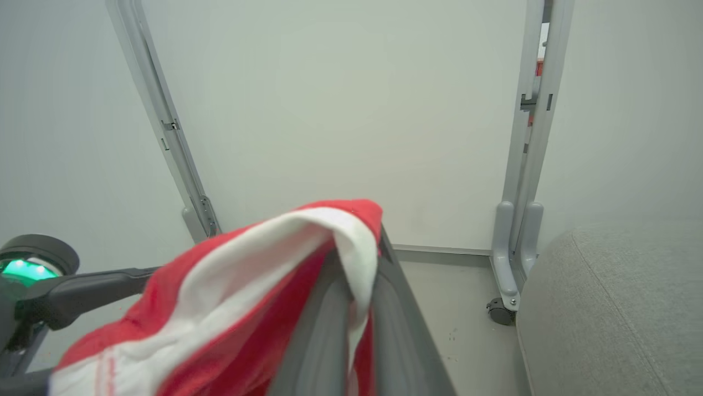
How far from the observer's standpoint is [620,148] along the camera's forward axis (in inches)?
22.65

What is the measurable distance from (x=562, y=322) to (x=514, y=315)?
30.8 centimetres

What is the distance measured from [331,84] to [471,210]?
494mm

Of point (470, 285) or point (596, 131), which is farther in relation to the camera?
point (470, 285)

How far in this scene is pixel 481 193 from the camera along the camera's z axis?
2.310 feet

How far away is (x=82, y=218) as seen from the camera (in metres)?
0.580

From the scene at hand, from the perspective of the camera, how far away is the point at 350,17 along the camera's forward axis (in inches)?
23.80

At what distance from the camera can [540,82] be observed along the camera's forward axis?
22.50 inches

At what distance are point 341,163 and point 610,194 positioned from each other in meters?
0.659

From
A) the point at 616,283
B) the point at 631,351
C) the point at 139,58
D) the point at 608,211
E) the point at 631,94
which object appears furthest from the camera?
the point at 139,58

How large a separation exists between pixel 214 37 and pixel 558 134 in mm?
875

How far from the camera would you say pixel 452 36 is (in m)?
0.575

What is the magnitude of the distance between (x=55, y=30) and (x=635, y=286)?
1.045 m

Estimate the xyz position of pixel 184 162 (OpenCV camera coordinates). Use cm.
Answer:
(-53.4, -11.2, 86.2)

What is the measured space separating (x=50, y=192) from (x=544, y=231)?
1130 millimetres

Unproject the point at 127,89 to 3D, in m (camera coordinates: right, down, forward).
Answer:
(-0.562, -0.273, 0.661)

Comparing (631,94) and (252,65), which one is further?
(252,65)

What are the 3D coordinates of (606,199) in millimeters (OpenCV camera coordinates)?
(604, 5, 627)

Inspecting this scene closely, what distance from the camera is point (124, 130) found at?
660mm

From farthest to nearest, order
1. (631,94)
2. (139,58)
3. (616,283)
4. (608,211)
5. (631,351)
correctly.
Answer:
(139,58)
(608,211)
(631,94)
(616,283)
(631,351)

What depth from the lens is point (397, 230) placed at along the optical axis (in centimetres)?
81.7

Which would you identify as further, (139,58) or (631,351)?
(139,58)

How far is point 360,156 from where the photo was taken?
0.743 m
